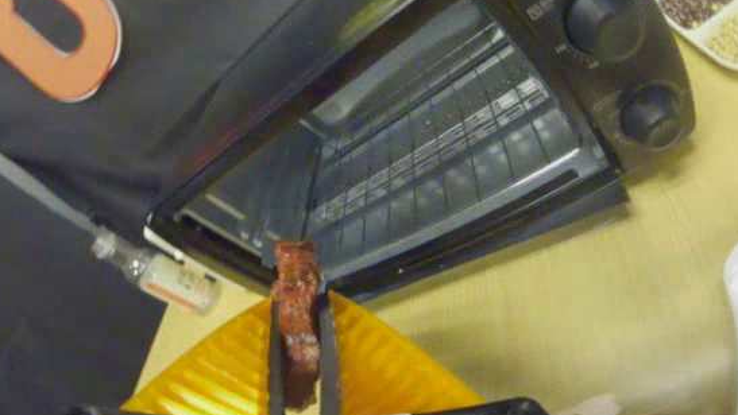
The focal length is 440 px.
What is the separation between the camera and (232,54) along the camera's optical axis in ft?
1.934

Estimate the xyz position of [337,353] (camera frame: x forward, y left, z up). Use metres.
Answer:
(0.110, 0.007, -0.045)

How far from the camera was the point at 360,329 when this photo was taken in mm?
125

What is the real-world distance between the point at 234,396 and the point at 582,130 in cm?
22.4

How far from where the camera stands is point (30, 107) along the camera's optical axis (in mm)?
669

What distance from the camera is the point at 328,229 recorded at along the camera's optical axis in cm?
39.6

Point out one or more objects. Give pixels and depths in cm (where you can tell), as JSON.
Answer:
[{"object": "pale wooden counter", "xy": [642, 284], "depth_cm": 22.1}, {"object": "black metal toaster oven", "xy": [590, 28], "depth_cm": 15.7}, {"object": "rack", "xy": [453, 142]}]

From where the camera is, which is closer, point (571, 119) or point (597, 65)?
point (597, 65)

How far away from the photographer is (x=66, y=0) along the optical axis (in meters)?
0.507

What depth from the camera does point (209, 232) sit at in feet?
1.014

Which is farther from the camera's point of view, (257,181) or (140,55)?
(140,55)

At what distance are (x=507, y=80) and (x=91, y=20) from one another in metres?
0.644

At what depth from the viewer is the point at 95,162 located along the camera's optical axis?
0.770 metres

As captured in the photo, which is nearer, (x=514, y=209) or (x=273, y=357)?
(x=273, y=357)

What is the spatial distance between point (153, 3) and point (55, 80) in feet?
0.960

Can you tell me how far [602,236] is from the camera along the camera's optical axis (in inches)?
10.30

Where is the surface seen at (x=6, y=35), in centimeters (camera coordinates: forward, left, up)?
(54.2, 68.5, 34.1)

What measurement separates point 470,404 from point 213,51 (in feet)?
2.121
